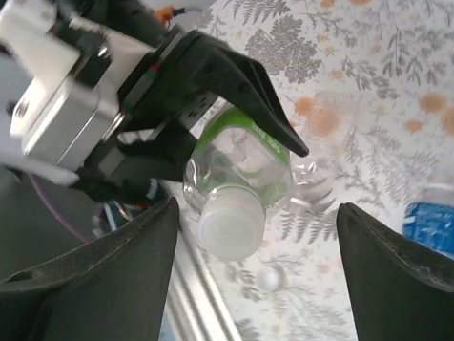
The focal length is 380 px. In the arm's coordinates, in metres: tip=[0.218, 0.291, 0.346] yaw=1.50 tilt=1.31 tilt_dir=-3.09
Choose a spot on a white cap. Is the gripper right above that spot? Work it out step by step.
White cap: pixel (231, 219)
Going straight down, the gripper lands at: (383, 286)
Error right in the picture ≈ -0.023 m
Error up in the picture ≈ 0.003 m
Picture right, in the arm's axes = (cos(yaw), sin(yaw)) = (cos(1.50), sin(1.50)) = (0.071, 0.997)
Picture up, in the arm's axes = (-sin(yaw), cos(yaw)) = (-0.997, 0.071)
Move = error right · picture right + error up · picture up = -0.023 · (0.071, 0.997) + 0.003 · (-0.997, 0.071) = (-0.005, -0.023) m
Goal = tip + move = (0.218, 0.291) + (-0.005, -0.023) = (0.213, 0.268) m
Distance to move = √((-0.005)² + (-0.023)²) = 0.024 m
Lined up (within 0.02 m)? 0.024 ≥ 0.02, so no
